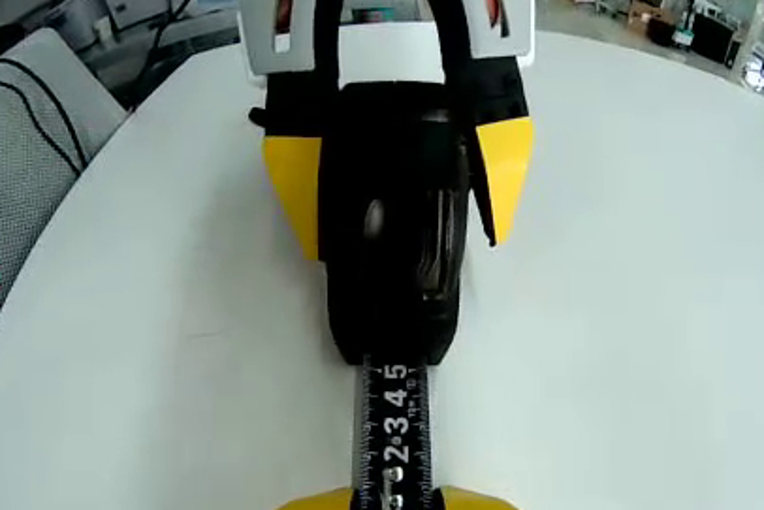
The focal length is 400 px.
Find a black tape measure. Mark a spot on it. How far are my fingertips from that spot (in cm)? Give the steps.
Where the fingertips would meet: at (412, 484), depth: about 12.5 cm
Black tape measure: at (396, 416), depth: about 12.6 cm
Forward = object depth - fingertip depth = 12.6 - 12.5 = 0.1 cm
Right of the fingertips: about -0.5 cm
Down from the fingertips: about -2.5 cm
Distance = sqrt(forward^2 + right^2 + down^2) = sqrt(0.1^2 + (-0.5)^2 + (-2.5)^2) = 2.6 cm
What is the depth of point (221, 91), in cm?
31.7
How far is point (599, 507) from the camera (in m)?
0.117
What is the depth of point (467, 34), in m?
0.105
